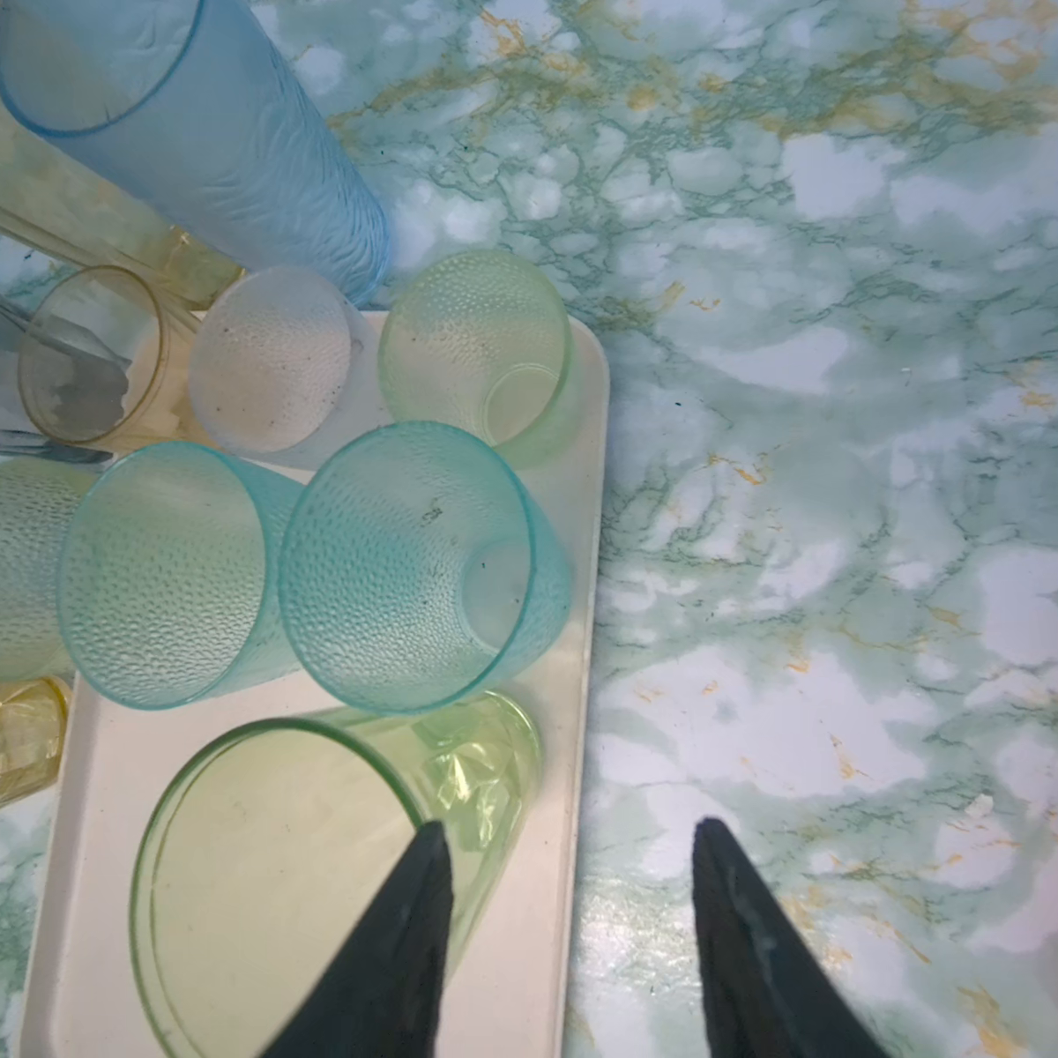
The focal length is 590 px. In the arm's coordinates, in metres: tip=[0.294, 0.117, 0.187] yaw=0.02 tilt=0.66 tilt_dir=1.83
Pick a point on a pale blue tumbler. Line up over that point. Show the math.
Pale blue tumbler: pixel (160, 90)
Spot straight below the gripper: (631, 703)
Error right in the picture ≈ -0.132 m
Error up in the picture ≈ 0.185 m
Picture right, in the arm's axes = (cos(yaw), sin(yaw)) = (cos(0.02), sin(0.02)) = (1.000, 0.020)
Picture up, in the arm's axes = (-sin(yaw), cos(yaw)) = (-0.020, 1.000)
Move = error right · picture right + error up · picture up = -0.132 · (1.000, 0.020) + 0.185 · (-0.020, 1.000) = (-0.136, 0.182) m
New position = tip + move = (0.294, 0.117) + (-0.136, 0.182) = (0.158, 0.299) m
Length of the move = √((-0.136)² + 0.182²) = 0.227 m
Lined up before the move (within 0.02 m)? 0.227 ≥ 0.02, so no
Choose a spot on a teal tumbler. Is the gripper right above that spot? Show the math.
Teal tumbler: pixel (171, 548)
Spot straight below the gripper: (631, 703)
Error right in the picture ≈ -0.139 m
Error up in the picture ≈ 0.056 m
Picture right, in the arm's axes = (cos(yaw), sin(yaw)) = (cos(0.02), sin(0.02)) = (1.000, 0.020)
Picture up, in the arm's axes = (-sin(yaw), cos(yaw)) = (-0.020, 1.000)
Move = error right · picture right + error up · picture up = -0.139 · (1.000, 0.020) + 0.056 · (-0.020, 1.000) = (-0.140, 0.053) m
New position = tip + move = (0.294, 0.117) + (-0.140, 0.053) = (0.154, 0.170) m
Length of the move = √((-0.140)² + 0.053²) = 0.150 m
Lined up (within 0.02 m)? 0.150 ≥ 0.02, so no
